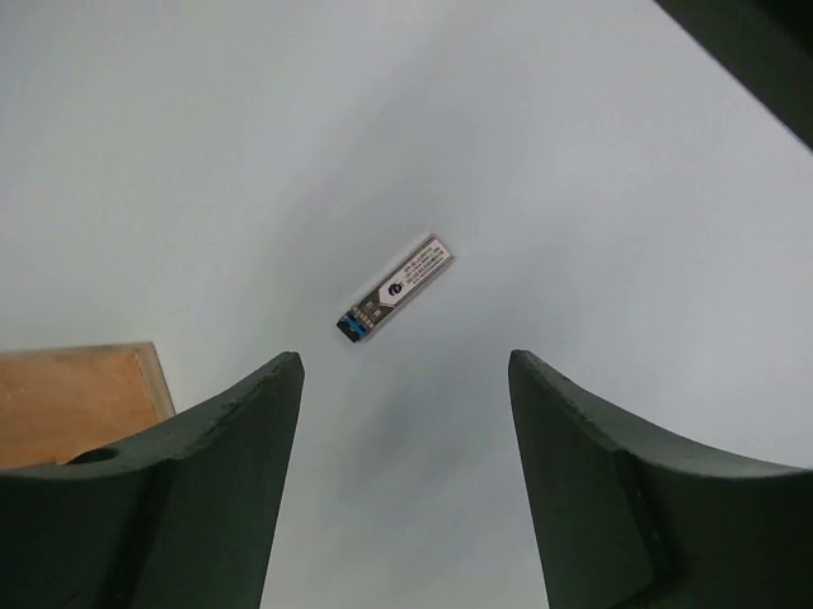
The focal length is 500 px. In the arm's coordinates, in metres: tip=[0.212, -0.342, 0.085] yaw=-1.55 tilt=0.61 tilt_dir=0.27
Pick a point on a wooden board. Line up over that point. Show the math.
Wooden board: at (69, 400)
Where the gripper would land: (433, 303)
Offset right in the picture ~ -0.186 m
Offset up in the picture ~ -0.056 m
Picture right, in the arm's axes = (cos(yaw), sin(yaw)) = (cos(-1.55), sin(-1.55)) = (0.021, -1.000)
Picture up, in the arm's axes = (-sin(yaw), cos(yaw)) = (1.000, 0.021)
Move = offset right * picture right + offset up * picture up = -0.186 * (0.021, -1.000) + (-0.056) * (1.000, 0.021) = (-0.060, 0.185) m
Goal = tip + move = (0.212, -0.342) + (-0.060, 0.185) = (0.152, -0.157) m
Length of the move = sqrt((-0.060)**2 + 0.185**2) = 0.194 m
Already lined up (within 0.02 m)? 0.194 >= 0.02, so no
